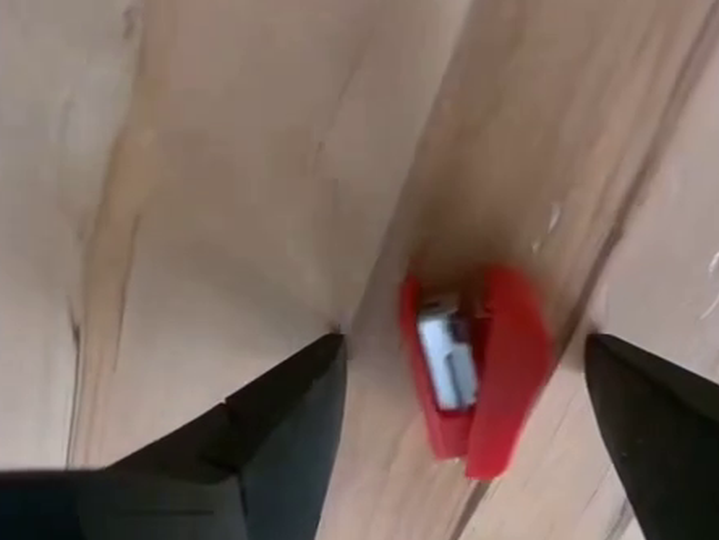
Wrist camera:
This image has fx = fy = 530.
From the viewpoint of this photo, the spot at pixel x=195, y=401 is 11.9 centimetres away.
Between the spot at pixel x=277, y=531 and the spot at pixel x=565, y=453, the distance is 7.4 centimetres.
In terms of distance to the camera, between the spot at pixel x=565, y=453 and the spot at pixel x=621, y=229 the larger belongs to the spot at pixel x=565, y=453.
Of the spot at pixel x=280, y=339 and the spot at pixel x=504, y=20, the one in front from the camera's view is the spot at pixel x=504, y=20.
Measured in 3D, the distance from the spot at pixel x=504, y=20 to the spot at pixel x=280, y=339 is 7.4 centimetres.
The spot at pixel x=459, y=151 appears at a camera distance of 9.3 centimetres.
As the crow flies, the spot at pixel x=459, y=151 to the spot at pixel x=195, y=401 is 7.7 centimetres.
